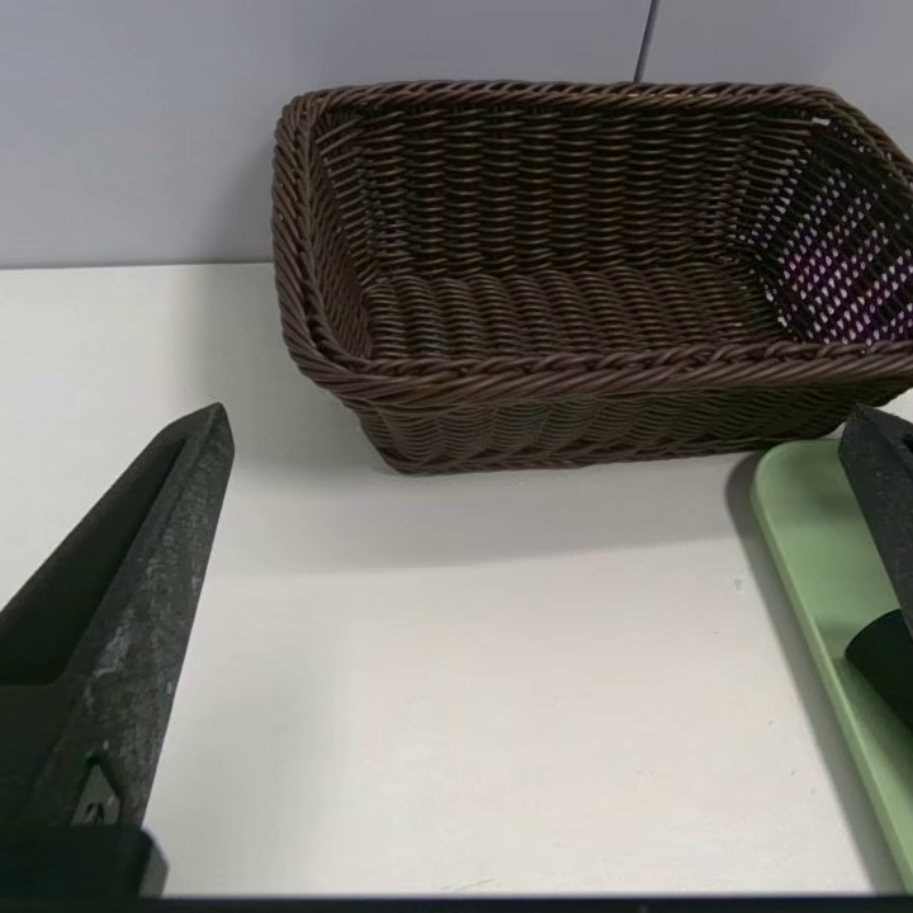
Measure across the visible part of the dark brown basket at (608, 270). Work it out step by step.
True size ≈ 19.1 cm
Edge pixels: (633, 83), (651, 457)
Apparent size = √((651 − 633)² + (457 − 83)²) = 374 px
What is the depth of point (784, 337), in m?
0.44
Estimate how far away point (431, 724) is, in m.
0.31
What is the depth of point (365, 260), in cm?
44.0
